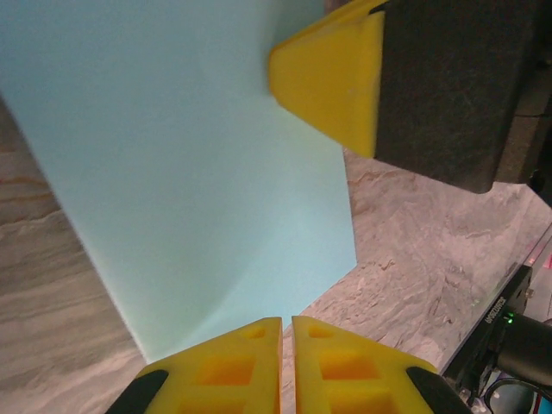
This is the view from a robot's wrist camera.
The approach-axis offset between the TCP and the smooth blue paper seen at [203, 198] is 2 centimeters.
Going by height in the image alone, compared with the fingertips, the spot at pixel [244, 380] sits lower.
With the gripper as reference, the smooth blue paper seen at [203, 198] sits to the left.
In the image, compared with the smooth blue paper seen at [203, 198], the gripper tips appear lower.
